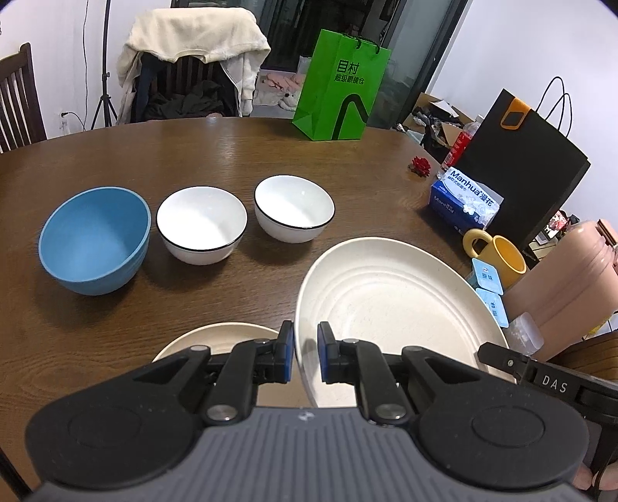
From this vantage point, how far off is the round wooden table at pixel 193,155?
about 51.9 centimeters

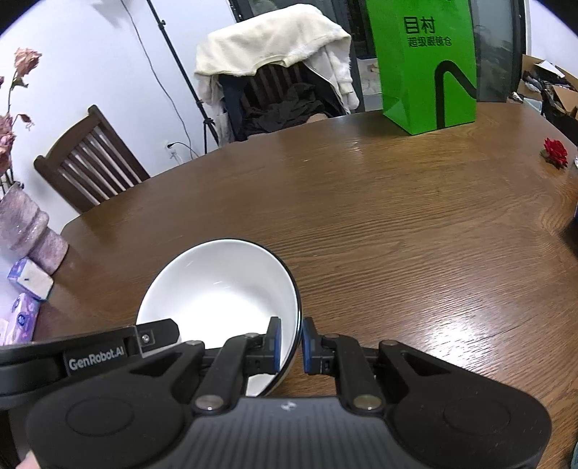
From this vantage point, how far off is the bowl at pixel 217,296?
about 18.9 centimeters

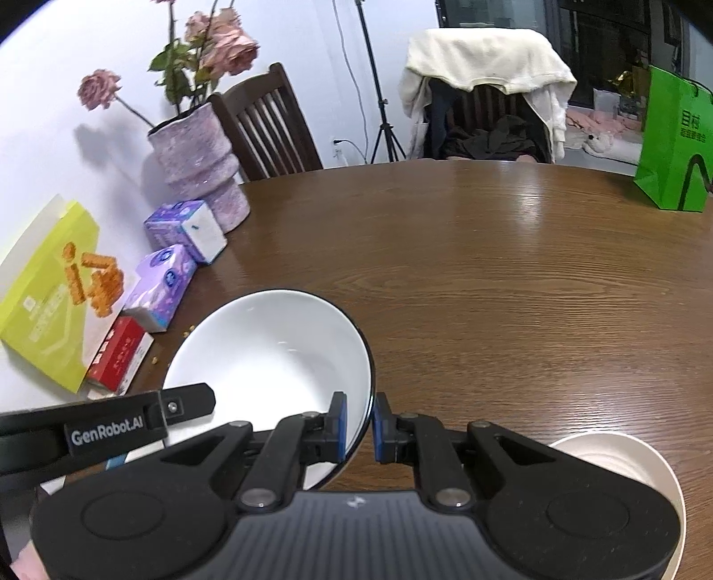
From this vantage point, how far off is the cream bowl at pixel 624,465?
about 19.8 centimeters

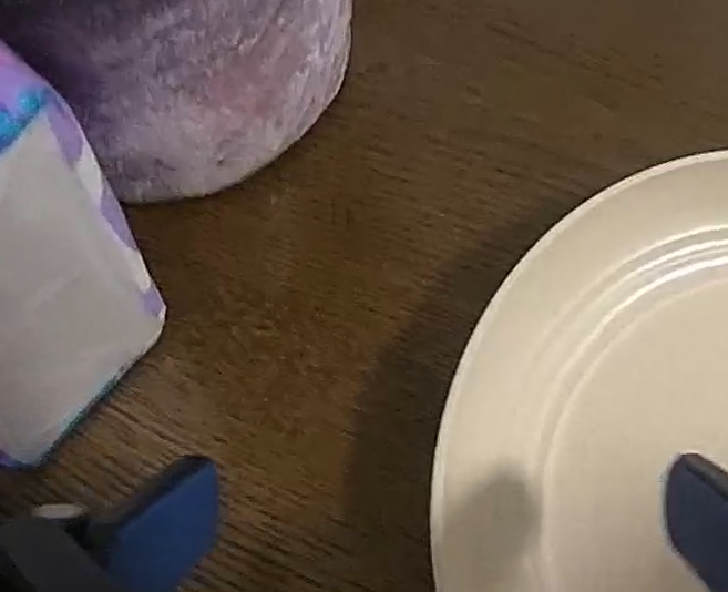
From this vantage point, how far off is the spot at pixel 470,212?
about 24.4 centimeters

